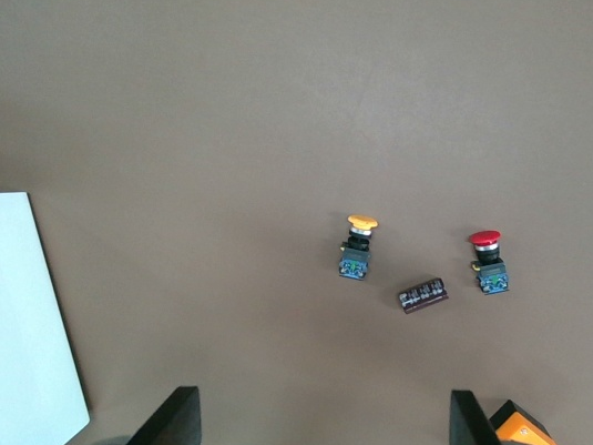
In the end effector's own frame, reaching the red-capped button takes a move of 18 cm to the right, 2 cm up and 38 cm forward.
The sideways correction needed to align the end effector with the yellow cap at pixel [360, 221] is 2 cm to the right.
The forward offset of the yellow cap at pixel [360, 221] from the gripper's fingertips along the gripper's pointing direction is 39 cm.
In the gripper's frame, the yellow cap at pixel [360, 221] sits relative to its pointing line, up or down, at 4 cm up.
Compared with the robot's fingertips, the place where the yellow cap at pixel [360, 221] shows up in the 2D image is higher.
